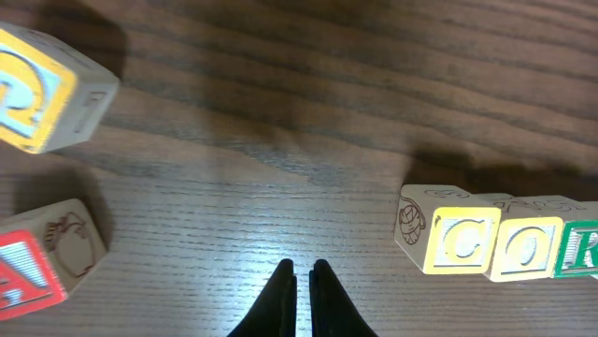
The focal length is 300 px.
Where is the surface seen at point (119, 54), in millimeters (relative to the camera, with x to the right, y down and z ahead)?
(-71, -45, 118)

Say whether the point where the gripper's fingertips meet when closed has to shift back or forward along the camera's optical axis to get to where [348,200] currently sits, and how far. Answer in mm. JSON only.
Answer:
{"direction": "forward", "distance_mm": 50}

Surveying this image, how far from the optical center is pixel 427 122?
5.54 inches

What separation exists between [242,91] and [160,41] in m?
0.036

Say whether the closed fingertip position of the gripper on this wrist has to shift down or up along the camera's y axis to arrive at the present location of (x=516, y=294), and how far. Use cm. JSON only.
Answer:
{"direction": "down", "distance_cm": 3.8}

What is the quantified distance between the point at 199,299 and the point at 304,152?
0.290 feet

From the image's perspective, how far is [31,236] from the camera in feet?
0.330

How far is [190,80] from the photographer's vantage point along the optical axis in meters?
0.123

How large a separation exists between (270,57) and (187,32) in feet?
0.111

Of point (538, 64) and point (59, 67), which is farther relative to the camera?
point (538, 64)

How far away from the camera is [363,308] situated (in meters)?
0.162

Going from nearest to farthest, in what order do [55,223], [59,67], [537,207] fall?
[59,67] < [55,223] < [537,207]

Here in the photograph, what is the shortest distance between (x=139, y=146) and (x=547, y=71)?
189 mm

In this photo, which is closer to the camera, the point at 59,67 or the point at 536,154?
the point at 59,67

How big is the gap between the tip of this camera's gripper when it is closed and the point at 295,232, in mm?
51

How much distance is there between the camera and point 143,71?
0.120 metres

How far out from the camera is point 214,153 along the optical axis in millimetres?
132

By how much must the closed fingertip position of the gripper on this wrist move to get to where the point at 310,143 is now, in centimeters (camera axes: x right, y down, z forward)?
(0.5, -4.5, 4.1)

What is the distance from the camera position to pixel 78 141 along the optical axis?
0.382ft

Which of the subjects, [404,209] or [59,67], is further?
[404,209]

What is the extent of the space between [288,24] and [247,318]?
108mm

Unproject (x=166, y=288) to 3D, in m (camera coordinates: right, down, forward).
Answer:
(-0.065, 0.057, 0.145)

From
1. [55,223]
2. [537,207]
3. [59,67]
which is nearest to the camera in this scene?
[59,67]

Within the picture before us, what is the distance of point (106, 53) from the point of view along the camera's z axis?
117 mm

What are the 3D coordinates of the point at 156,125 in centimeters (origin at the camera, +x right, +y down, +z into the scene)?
(-6.0, -1.8, 12.6)

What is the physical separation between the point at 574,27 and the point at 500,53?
37 millimetres

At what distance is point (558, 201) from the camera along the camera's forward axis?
0.484ft
